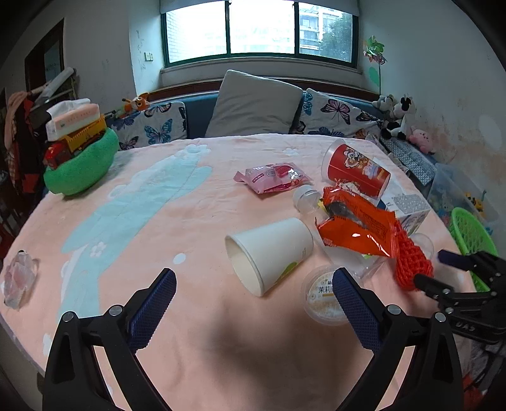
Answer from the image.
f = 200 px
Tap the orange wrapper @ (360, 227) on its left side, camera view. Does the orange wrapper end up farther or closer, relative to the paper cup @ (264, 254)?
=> Farther.
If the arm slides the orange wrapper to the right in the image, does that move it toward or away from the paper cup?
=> Away from.
